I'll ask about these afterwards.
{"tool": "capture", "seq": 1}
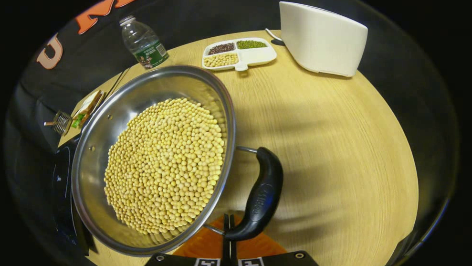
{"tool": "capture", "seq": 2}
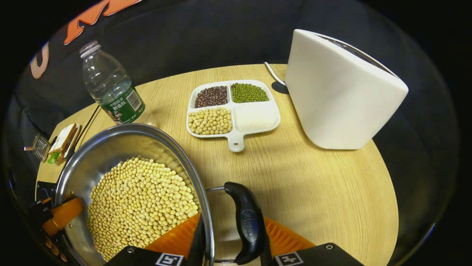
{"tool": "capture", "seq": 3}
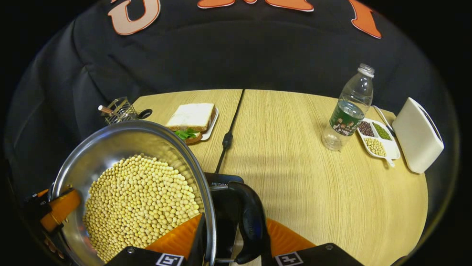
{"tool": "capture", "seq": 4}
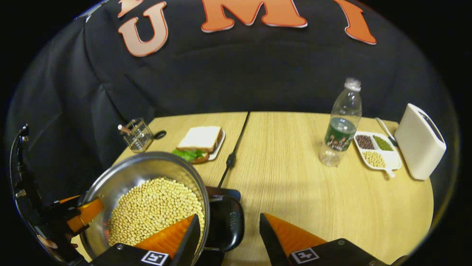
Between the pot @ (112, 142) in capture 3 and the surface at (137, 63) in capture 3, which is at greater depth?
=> the surface at (137, 63) in capture 3
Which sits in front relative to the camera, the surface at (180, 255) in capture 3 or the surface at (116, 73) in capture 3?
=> the surface at (180, 255) in capture 3
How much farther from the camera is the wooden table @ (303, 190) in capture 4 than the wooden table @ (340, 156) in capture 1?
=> 7.5 cm
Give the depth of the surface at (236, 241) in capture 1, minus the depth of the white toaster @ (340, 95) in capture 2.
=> -5.2 cm
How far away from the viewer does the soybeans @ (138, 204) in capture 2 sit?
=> 14.8 cm
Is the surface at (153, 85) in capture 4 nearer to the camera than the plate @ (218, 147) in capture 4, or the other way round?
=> the plate @ (218, 147) in capture 4
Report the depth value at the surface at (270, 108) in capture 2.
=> 24.9 cm
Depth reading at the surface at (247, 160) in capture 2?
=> 19.8 cm
